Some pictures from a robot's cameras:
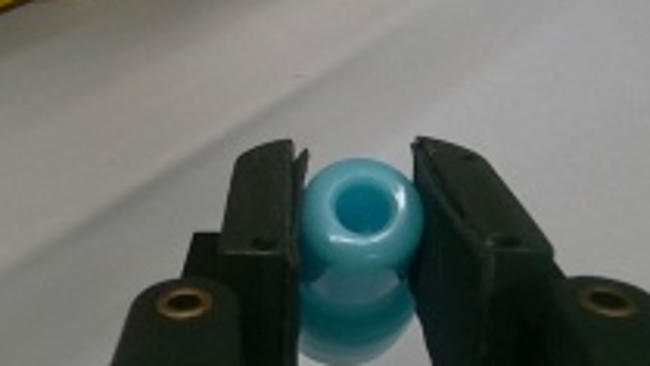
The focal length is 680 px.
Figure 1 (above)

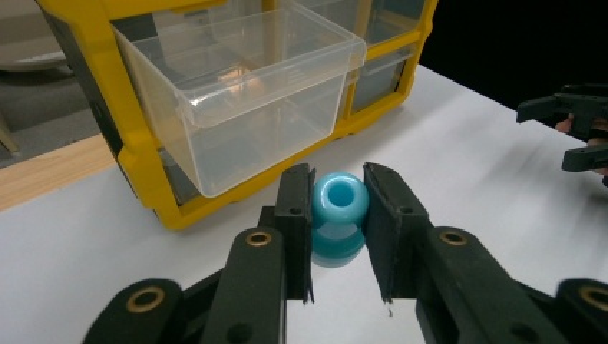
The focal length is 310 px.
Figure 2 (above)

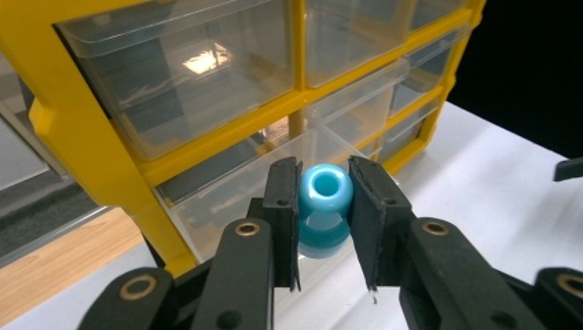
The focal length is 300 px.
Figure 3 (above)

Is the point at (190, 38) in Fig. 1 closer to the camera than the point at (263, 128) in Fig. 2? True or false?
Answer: False.
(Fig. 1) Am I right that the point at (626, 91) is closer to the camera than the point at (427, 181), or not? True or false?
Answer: False.
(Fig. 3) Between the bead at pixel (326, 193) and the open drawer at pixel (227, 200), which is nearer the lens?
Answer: bead
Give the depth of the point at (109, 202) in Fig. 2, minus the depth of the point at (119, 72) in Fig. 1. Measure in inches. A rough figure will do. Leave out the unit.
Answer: 4
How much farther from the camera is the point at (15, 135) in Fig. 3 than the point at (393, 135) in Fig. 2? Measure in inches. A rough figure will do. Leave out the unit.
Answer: 26
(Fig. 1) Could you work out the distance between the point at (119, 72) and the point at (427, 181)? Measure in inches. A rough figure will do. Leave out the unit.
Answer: 6
